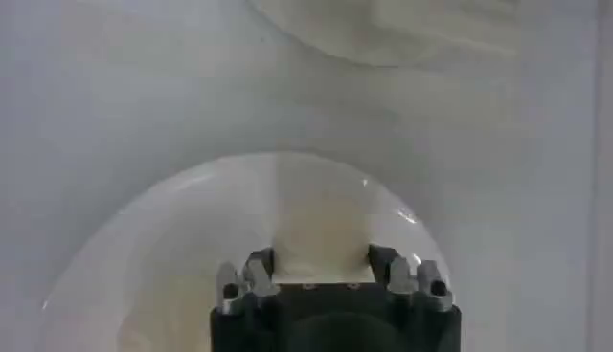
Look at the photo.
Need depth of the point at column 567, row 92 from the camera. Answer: The point at column 567, row 92 is at a depth of 33.1 centimetres.
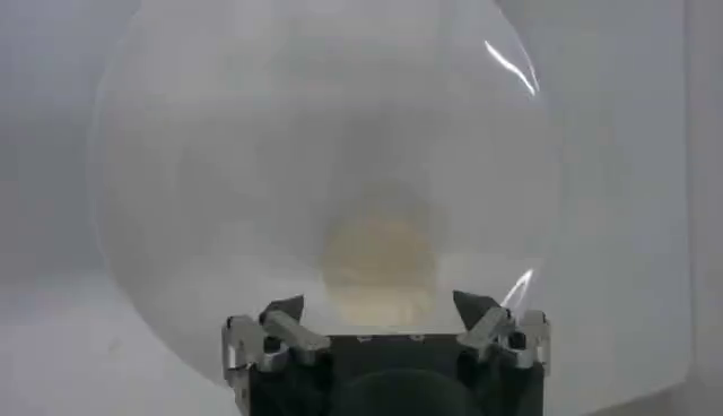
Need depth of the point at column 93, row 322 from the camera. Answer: The point at column 93, row 322 is at a depth of 21.9 centimetres.
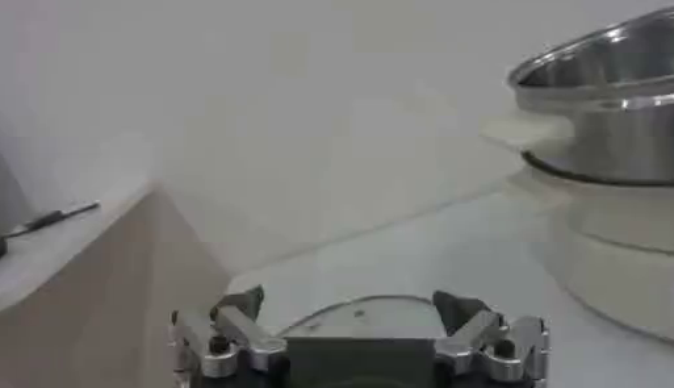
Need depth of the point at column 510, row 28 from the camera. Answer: The point at column 510, row 28 is at a depth of 63.1 centimetres.
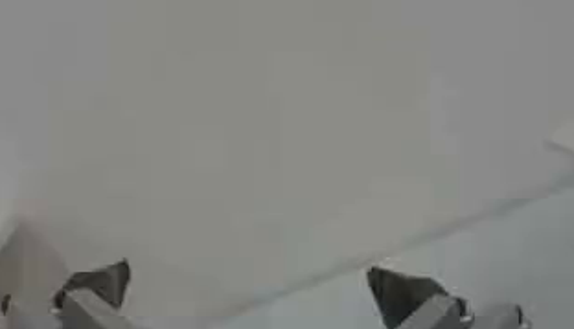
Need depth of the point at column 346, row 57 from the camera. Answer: The point at column 346, row 57 is at a depth of 62.1 centimetres.
